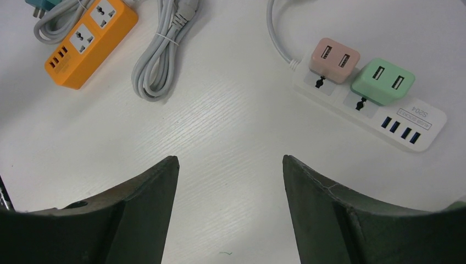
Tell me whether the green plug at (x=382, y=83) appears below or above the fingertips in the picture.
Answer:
above
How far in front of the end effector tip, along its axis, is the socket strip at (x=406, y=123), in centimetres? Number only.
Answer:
8.2
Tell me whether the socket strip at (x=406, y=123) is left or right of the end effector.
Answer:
right
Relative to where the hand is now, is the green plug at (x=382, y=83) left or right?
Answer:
right
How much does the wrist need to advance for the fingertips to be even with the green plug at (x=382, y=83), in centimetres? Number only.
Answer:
8.7
